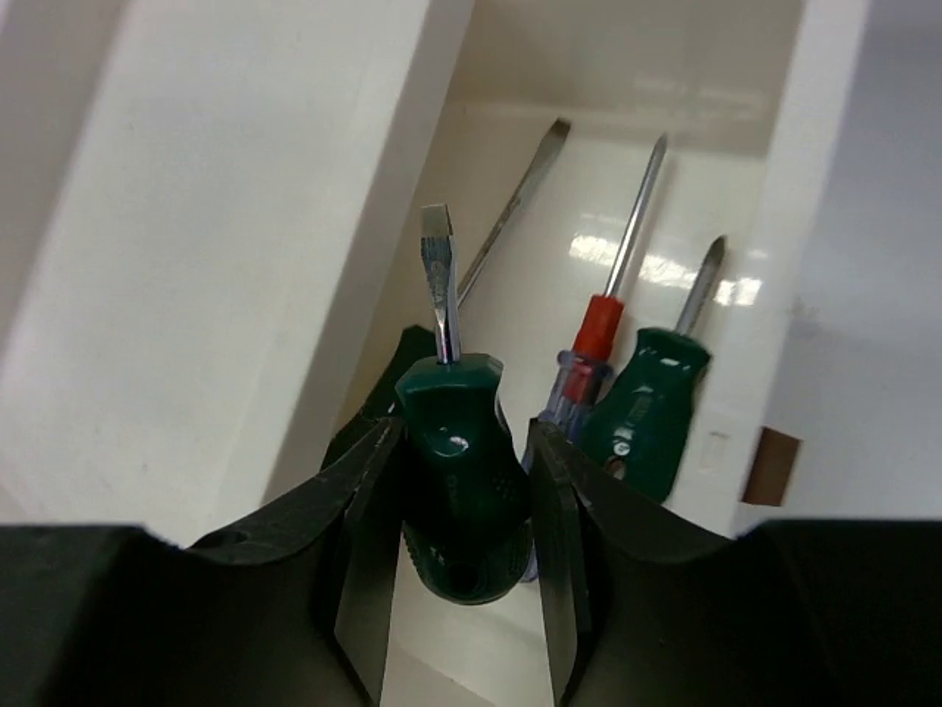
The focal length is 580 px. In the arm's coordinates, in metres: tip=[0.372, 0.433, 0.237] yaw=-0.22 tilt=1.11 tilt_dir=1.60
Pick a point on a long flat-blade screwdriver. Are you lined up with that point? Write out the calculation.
Long flat-blade screwdriver: at (508, 214)
Going straight down, the gripper lands at: (465, 432)
Error right in the image ≈ -0.015 m (measured parallel to the ground, though from here the point appears right of the landing spot)
Error up in the image ≈ 0.090 m
Image right, in the arm's axes = (cos(yaw), sin(yaw)) = (cos(-0.22), sin(-0.22)) = (0.976, -0.218)
Image up, in the arm's axes = (-sin(yaw), cos(yaw)) = (0.218, 0.976)
Move = error right * image right + error up * image up = -0.015 * (0.976, -0.218) + 0.090 * (0.218, 0.976) = (0.005, 0.091) m
New position = tip + move = (0.372, 0.433) + (0.005, 0.091) = (0.377, 0.524) m
Length of the move = sqrt(0.005^2 + 0.091^2) = 0.091 m
Lined up (within 0.02 m)? 0.091 >= 0.02, so no
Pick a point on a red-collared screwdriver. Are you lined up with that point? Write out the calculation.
Red-collared screwdriver: at (589, 346)
Going straight down, the gripper lands at: (465, 432)
Error right in the image ≈ 0.019 m
Error up in the image ≈ 0.030 m
Image right, in the arm's axes = (cos(yaw), sin(yaw)) = (cos(-0.22), sin(-0.22)) = (0.976, -0.218)
Image up, in the arm's axes = (-sin(yaw), cos(yaw)) = (0.218, 0.976)
Move = error right * image right + error up * image up = 0.019 * (0.976, -0.218) + 0.030 * (0.218, 0.976) = (0.025, 0.025) m
New position = tip + move = (0.372, 0.433) + (0.025, 0.025) = (0.397, 0.458) m
Length of the move = sqrt(0.025^2 + 0.025^2) = 0.035 m
Lined up (within 0.02 m)? 0.035 >= 0.02, so no
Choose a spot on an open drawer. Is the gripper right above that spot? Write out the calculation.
Open drawer: at (779, 221)
Going straight down, the gripper lands at: (465, 432)
Error right in the image ≈ 0.077 m
Error up in the image ≈ 0.043 m
Image right, in the arm's axes = (cos(yaw), sin(yaw)) = (cos(-0.22), sin(-0.22)) = (0.976, -0.218)
Image up, in the arm's axes = (-sin(yaw), cos(yaw)) = (0.218, 0.976)
Move = error right * image right + error up * image up = 0.077 * (0.976, -0.218) + 0.043 * (0.218, 0.976) = (0.085, 0.025) m
New position = tip + move = (0.372, 0.433) + (0.085, 0.025) = (0.457, 0.458) m
Length of the move = sqrt(0.085^2 + 0.025^2) = 0.089 m
Lined up (within 0.02 m)? 0.089 >= 0.02, so no
